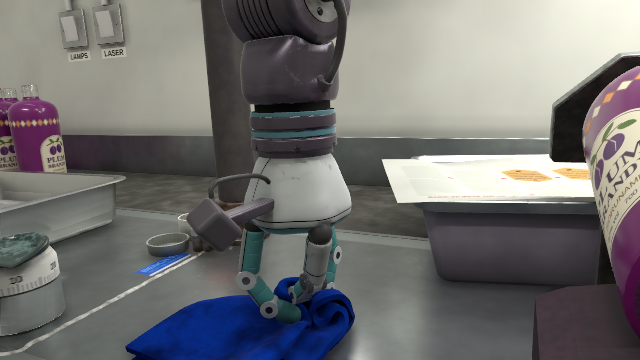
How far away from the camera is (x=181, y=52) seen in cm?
98.7

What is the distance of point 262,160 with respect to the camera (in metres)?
0.31

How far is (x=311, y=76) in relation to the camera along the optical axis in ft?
0.94

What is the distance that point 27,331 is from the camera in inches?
14.28

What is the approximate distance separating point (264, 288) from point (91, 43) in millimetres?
1001

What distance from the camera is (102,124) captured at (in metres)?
1.14

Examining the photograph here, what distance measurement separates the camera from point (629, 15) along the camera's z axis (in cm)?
64.4

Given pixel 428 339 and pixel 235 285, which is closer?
pixel 428 339

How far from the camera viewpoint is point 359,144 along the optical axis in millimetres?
822

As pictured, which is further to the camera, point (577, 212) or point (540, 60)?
point (540, 60)

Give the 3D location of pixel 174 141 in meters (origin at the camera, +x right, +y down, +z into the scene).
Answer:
(-0.322, -0.085, 1.005)

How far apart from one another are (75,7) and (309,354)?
3.650 ft

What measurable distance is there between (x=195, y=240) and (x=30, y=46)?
996 mm

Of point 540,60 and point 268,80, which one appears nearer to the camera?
point 268,80

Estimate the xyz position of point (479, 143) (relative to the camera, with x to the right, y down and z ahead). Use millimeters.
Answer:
(258, -59, 734)

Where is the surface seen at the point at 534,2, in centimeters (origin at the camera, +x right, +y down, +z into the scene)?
(32.6, -27.0, 68.9)

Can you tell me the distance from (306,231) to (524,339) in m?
0.18

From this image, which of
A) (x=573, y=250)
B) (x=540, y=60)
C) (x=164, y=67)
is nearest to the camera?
(x=573, y=250)

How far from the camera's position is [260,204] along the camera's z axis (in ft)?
0.92

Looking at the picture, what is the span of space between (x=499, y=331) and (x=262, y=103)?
0.24 m

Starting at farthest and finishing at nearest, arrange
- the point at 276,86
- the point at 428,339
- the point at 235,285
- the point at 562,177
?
the point at 562,177, the point at 235,285, the point at 428,339, the point at 276,86

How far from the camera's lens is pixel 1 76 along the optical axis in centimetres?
126.4

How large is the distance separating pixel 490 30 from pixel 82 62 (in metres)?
0.95
